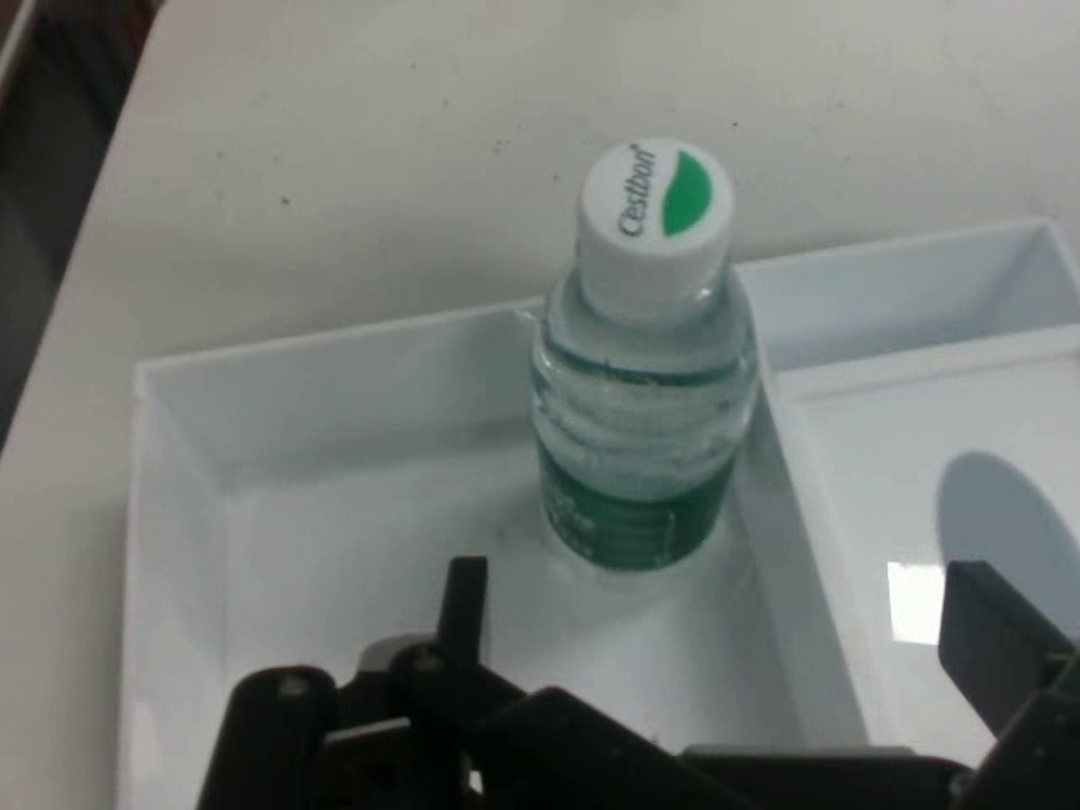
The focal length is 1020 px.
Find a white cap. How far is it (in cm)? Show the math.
Pixel: (658, 194)
Edges: (655, 139), (655, 318)
Span in the image = 318 − 139 = 179 px
Physical span ≈ 3.8 cm
Distance from the camera = focal length × physical span ÷ span in the image = 1020 × 3.8 ÷ 179 = 21.7 cm
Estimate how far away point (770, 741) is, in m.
0.342
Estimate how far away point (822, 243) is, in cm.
44.2
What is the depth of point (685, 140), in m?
0.474
